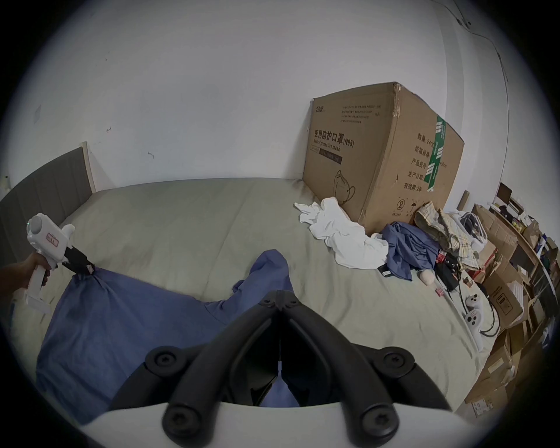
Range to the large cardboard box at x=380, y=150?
The z-distance from the camera to the large cardboard box at x=380, y=150 is 36.7 cm.
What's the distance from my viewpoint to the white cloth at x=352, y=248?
Looking through the camera, the white cloth at x=352, y=248 is about 40.6 cm away.
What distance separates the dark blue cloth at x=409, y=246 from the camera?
The depth of the dark blue cloth at x=409, y=246 is 44.2 cm.
